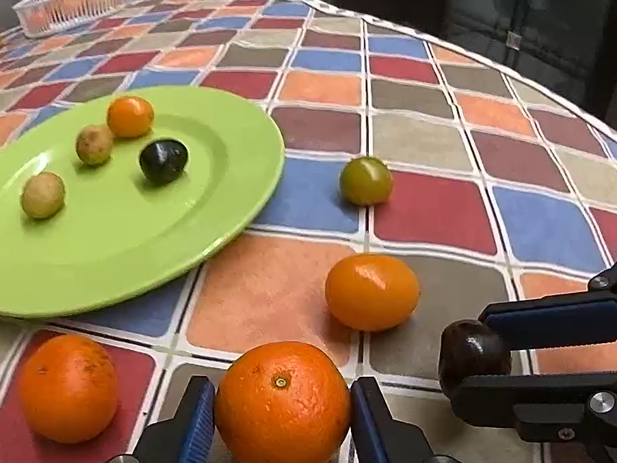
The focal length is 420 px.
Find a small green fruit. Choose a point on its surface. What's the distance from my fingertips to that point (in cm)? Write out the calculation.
Where the fingertips would meet: pixel (281, 391), depth ≈ 13.1 cm
Small green fruit: pixel (364, 180), depth ≈ 21.1 cm
Forward = object depth - fingertip depth = 21.1 - 13.1 = 8.0 cm
Right of the fingertips ≈ 4.3 cm
Down from the fingertips ≈ -8.7 cm
Total distance = sqrt(forward^2 + right^2 + down^2) = sqrt(8.0^2 + 4.3^2 + (-8.7)^2) = 12.6 cm
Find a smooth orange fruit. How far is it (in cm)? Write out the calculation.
Position in the image: (373, 290)
Edge pixels: (324, 292), (420, 292)
Span in the image = 420 - 324 = 96 px
Actual span ≈ 3.8 cm
Distance = focal length * actual span / span in the image = 420 * 3.8 / 96 = 16.6 cm
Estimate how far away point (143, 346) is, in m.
0.17
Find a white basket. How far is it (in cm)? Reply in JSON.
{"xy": [75, 1], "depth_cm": 56.9}
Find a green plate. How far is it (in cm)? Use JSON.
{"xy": [96, 266], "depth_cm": 18.4}
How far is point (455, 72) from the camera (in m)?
0.37
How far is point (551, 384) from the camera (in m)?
0.10
